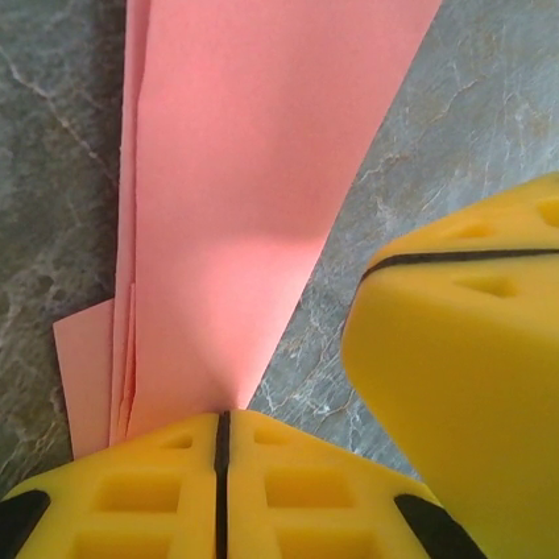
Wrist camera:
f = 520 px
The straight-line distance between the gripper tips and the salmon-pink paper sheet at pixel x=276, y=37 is 67 millimetres.
